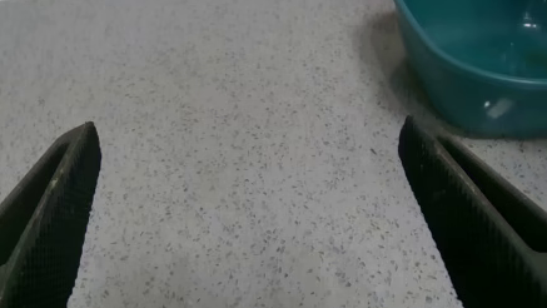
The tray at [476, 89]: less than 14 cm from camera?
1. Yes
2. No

2

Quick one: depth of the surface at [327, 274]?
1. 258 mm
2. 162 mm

1

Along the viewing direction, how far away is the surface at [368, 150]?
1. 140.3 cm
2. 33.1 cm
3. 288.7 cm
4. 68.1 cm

2

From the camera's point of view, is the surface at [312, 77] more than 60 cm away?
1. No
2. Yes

1

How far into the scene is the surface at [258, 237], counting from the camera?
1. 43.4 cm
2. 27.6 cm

2

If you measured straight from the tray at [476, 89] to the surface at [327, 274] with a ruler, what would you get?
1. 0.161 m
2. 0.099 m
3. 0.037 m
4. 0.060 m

1

